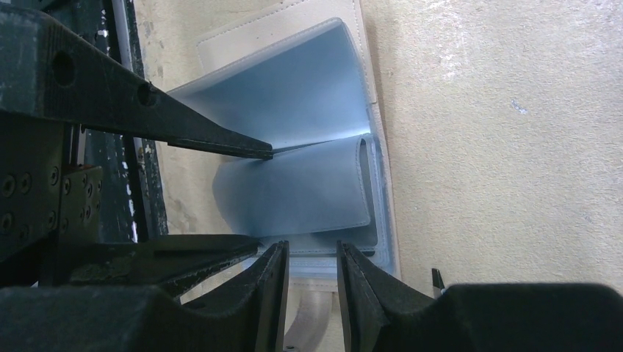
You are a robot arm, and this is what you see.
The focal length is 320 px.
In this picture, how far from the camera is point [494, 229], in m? About 0.148 m
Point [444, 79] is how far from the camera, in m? About 0.153 m
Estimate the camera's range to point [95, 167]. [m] About 0.145 m
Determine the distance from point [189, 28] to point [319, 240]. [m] About 0.175 m
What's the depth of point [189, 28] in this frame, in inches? About 8.8 in
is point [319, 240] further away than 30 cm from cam No
